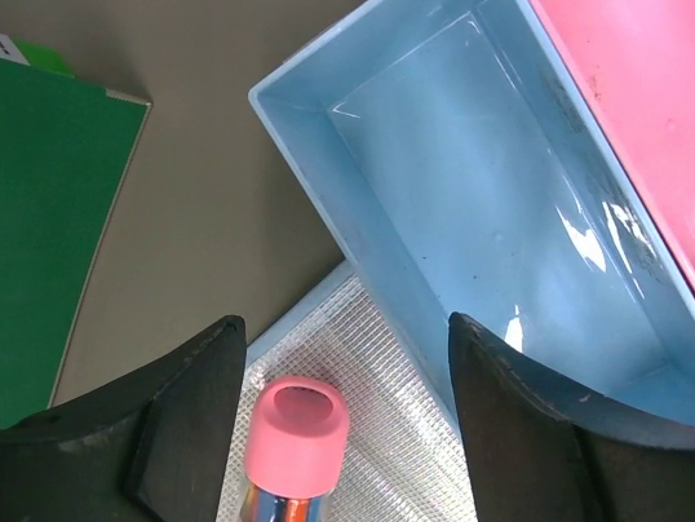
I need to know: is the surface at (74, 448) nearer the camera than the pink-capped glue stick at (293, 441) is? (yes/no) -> Yes
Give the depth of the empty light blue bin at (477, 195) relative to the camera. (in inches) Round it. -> 8
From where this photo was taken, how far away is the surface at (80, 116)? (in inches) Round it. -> 8
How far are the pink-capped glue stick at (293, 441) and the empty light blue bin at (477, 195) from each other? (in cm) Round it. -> 12
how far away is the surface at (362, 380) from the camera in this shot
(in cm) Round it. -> 23
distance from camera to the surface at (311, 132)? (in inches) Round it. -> 7
